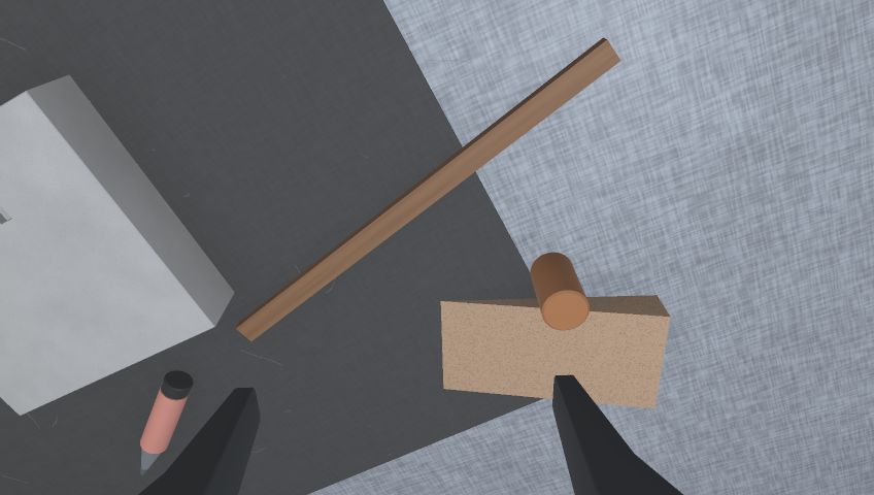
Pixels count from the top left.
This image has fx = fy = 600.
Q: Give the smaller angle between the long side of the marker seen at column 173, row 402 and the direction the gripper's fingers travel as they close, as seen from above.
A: 62 degrees.
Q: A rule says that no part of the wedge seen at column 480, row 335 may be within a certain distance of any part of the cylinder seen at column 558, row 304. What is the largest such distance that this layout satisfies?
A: 0.7 centimeters.
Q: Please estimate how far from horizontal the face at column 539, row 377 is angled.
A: 10 degrees.
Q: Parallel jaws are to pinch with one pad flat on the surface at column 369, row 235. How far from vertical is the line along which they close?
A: 0 degrees.
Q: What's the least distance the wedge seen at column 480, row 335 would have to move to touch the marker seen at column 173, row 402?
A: 16.4 centimeters.
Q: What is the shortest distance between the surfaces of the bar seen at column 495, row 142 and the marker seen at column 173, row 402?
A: 5.4 centimeters.
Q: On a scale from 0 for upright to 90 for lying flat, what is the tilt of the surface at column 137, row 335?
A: 90 degrees.
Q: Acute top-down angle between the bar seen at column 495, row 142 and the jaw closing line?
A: 38 degrees.
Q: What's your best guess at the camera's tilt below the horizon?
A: 63 degrees.
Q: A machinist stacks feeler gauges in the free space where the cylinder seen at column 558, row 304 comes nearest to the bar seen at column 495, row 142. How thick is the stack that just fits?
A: 6.9 centimeters.
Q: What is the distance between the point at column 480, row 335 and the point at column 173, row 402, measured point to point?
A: 20.3 centimeters.
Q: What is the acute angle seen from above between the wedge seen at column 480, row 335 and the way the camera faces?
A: 89 degrees.
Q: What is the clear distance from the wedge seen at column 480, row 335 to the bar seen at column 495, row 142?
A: 5.6 centimeters.
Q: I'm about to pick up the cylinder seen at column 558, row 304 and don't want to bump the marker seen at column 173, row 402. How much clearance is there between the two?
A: 23.0 centimeters.
